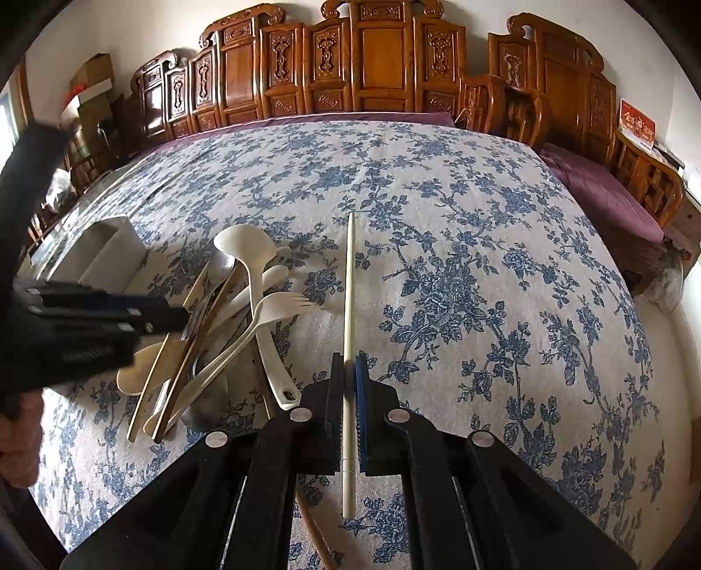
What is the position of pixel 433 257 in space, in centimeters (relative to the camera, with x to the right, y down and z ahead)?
(7.0, -3.2, 21.4)

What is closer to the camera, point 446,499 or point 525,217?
point 446,499

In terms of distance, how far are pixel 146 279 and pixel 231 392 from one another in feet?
0.58

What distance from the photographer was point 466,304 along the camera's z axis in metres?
0.18

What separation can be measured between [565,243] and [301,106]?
1.21m

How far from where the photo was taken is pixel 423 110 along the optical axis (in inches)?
35.53

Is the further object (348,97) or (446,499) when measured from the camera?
(348,97)

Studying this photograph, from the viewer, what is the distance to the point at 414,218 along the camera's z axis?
0.813 ft

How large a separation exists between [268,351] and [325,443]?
0.10m

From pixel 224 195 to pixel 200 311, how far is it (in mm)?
208

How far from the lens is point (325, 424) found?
0.253 ft

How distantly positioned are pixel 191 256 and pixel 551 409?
0.33 meters

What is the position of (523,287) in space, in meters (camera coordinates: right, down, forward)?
(0.143, -0.007, 0.187)

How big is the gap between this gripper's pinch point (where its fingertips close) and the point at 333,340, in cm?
4.5

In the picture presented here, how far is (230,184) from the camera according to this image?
1.096 feet

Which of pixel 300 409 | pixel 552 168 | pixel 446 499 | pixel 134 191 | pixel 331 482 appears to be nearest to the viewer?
pixel 446 499

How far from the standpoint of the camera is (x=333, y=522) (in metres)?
0.10

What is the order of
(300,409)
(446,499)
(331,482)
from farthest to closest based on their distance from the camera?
(331,482)
(300,409)
(446,499)

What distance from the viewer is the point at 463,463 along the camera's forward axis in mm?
62

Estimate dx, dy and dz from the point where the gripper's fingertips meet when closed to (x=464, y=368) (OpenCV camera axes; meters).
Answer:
(0.070, 0.008, 0.022)

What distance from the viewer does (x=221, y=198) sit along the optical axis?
0.31m

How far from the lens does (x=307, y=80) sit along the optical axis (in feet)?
2.98

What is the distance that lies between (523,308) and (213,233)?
0.30 metres

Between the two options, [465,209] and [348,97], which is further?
[348,97]

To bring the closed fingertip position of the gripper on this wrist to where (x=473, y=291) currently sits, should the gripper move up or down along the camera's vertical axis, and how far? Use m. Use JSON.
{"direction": "up", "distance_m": 0.040}

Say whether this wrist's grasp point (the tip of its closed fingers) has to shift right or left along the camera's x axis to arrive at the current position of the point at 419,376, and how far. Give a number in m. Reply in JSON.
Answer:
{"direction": "right", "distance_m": 0.041}

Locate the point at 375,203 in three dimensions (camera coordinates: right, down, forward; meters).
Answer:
(0.027, -0.096, 0.267)
